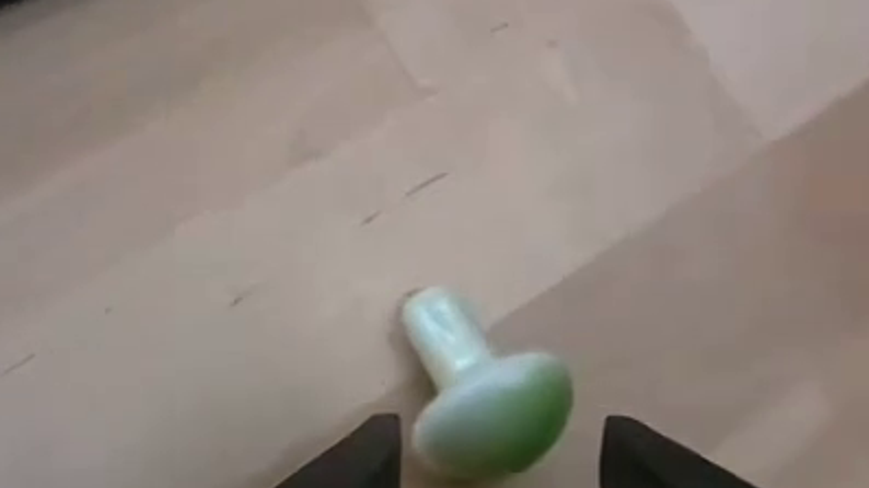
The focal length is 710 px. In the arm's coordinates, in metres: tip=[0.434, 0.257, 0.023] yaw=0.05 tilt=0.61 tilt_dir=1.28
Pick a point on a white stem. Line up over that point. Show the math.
White stem: pixel (445, 333)
Going straight down, the gripper lands at: (486, 455)
Gap right in the picture ≈ -0.005 m
Gap up in the picture ≈ 0.022 m
Picture right, in the arm's axes = (cos(yaw), sin(yaw)) = (cos(0.05), sin(0.05)) = (0.999, 0.050)
Picture up, in the arm's axes = (-sin(yaw), cos(yaw)) = (-0.050, 0.999)
Move = gap right * picture right + gap up * picture up = -0.005 * (0.999, 0.050) + 0.022 * (-0.050, 0.999) = (-0.006, 0.022) m
Goal = tip + move = (0.434, 0.257) + (-0.006, 0.022) = (0.428, 0.279) m
Distance to move = sqrt((-0.006)^2 + 0.022^2) = 0.023 m
Lined up before the move (within 0.02 m)? 0.023 >= 0.02, so no
